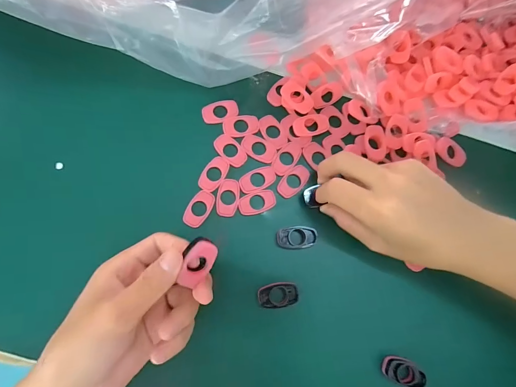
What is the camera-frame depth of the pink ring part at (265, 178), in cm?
26.0
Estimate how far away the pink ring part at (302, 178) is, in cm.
26.3
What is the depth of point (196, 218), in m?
0.25
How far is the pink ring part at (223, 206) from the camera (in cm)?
25.7
